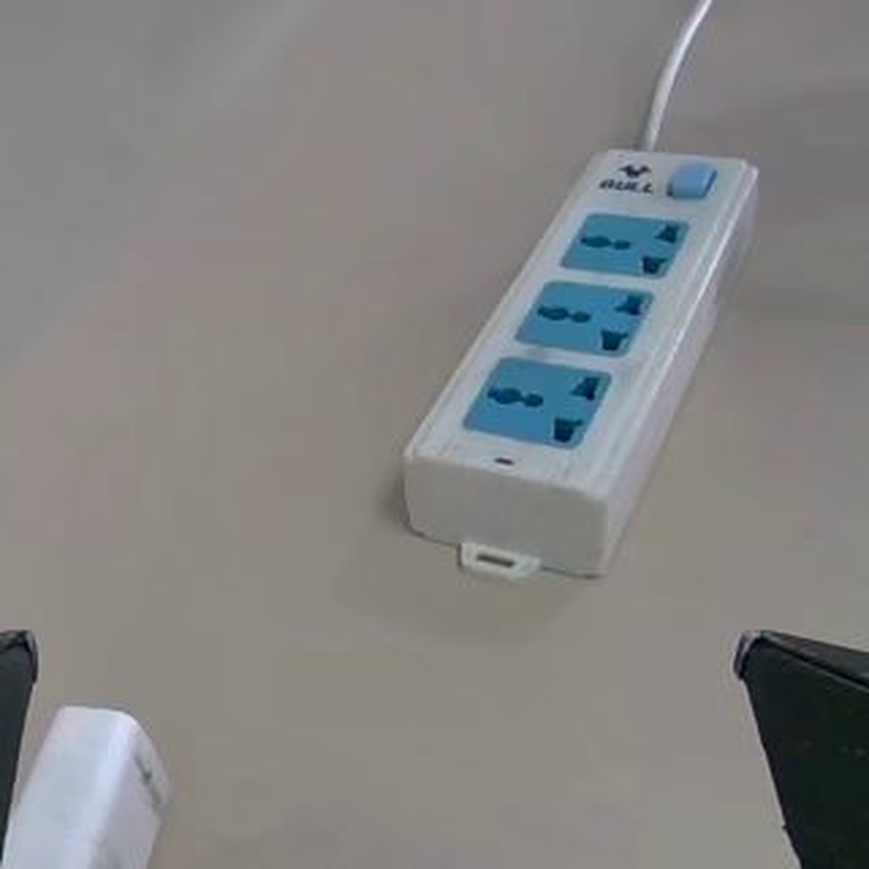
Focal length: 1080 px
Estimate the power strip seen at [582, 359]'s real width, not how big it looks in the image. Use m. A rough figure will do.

0.06 m

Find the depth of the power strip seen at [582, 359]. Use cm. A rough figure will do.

31 cm

